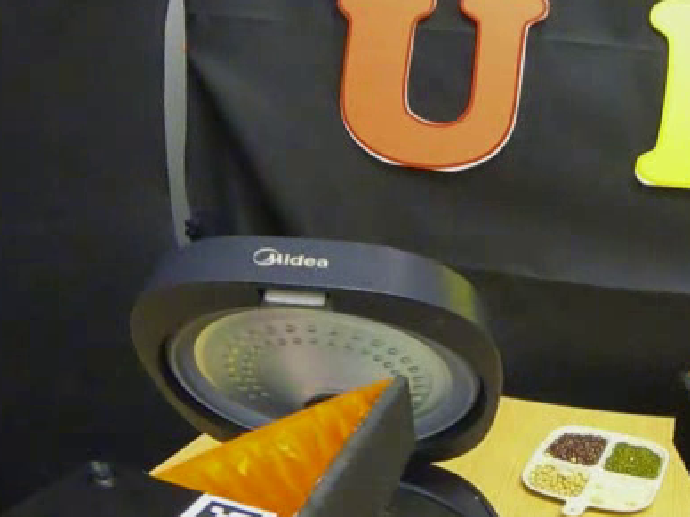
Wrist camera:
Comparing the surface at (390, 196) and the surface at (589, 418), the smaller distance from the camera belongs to the surface at (589, 418).
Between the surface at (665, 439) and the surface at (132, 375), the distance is eighty-five centimetres.
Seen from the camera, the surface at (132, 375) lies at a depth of ninety-seven centimetres.
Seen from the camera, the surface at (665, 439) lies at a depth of sixty centimetres.
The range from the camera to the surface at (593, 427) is sixty-six centimetres.
